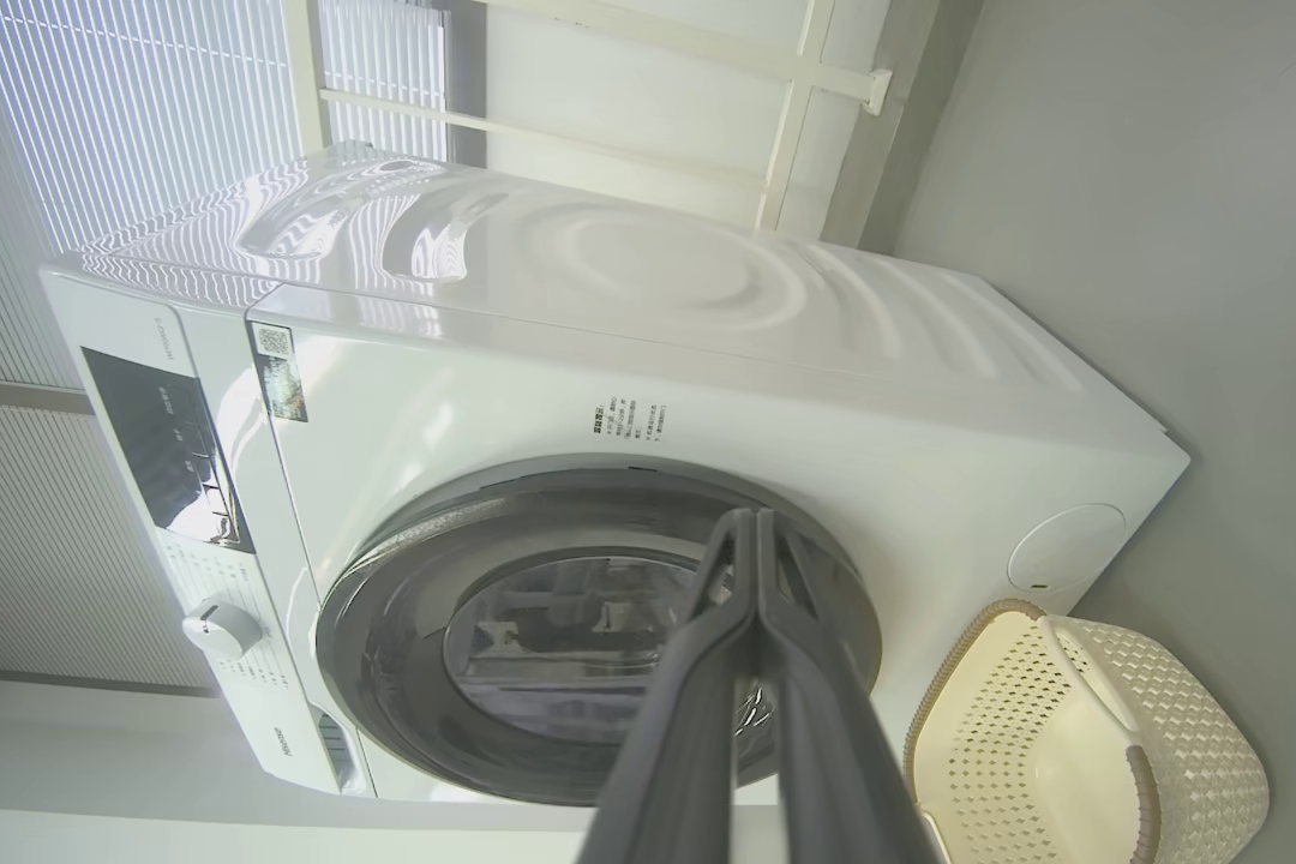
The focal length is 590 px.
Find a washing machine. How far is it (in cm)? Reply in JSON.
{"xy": [454, 376], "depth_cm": 37.7}
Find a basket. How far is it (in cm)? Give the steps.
Position in the image: (1083, 763)
Edge pixels: (910, 732), (1240, 732)
Apparent size = 1240 − 910 = 330 px
True size ≈ 29.5 cm
Distance = focal length × true size / apparent size = 590 × 29.5 / 330 = 52.7 cm
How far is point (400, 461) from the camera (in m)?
0.409
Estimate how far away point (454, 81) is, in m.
1.142
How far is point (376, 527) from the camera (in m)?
0.439
